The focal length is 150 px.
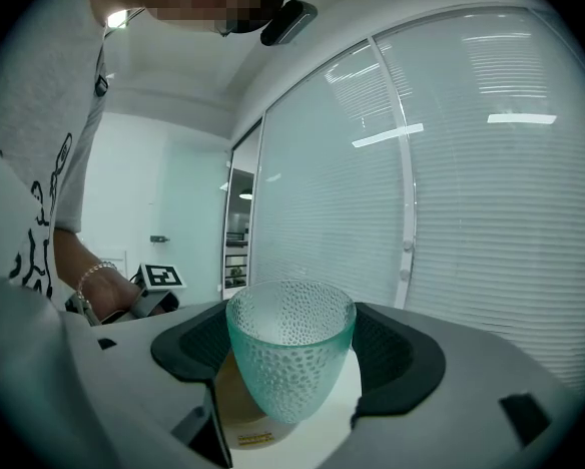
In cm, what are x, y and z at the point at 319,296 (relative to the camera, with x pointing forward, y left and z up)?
(10.3, -1.9, -4.4)

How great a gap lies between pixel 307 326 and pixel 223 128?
8.123 feet

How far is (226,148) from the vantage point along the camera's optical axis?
181.3 centimetres

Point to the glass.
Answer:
[291,352]

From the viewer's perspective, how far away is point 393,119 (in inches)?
17.65

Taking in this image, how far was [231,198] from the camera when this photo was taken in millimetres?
2088

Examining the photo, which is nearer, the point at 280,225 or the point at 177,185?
the point at 280,225

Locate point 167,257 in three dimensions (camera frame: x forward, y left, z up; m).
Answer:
(1.483, 1.472, -0.285)

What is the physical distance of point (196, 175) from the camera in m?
1.625

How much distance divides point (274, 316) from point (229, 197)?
2.111 meters

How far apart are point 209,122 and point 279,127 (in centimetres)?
140.8

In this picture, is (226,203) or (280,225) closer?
(280,225)

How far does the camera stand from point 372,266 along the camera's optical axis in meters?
0.542

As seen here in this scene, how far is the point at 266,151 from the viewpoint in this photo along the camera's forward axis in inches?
44.24

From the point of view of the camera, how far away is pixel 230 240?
2.211m

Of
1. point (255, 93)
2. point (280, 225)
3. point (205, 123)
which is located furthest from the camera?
point (205, 123)

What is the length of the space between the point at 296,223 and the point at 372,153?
1.717ft

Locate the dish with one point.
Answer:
(261, 431)

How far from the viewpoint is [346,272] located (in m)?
0.623
